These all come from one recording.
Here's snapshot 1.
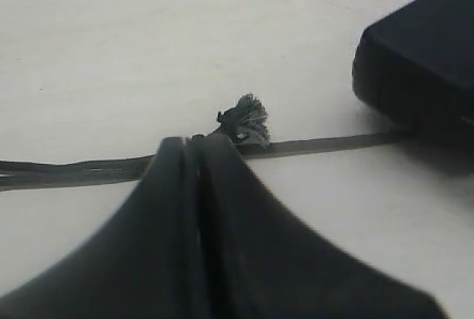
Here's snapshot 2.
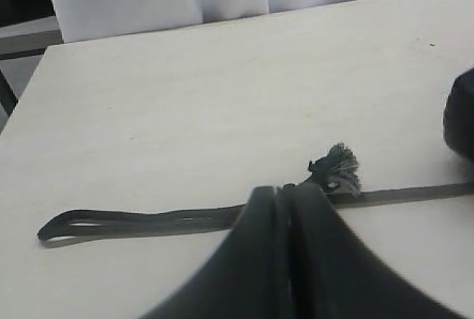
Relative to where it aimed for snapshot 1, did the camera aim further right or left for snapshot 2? Left
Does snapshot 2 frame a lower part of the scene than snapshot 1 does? No
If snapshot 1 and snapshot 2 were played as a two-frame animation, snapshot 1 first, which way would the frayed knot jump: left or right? Right
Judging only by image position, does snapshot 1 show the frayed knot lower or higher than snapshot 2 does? Higher
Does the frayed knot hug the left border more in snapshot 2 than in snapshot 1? No
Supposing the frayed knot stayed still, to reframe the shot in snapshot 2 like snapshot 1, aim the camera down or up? Down
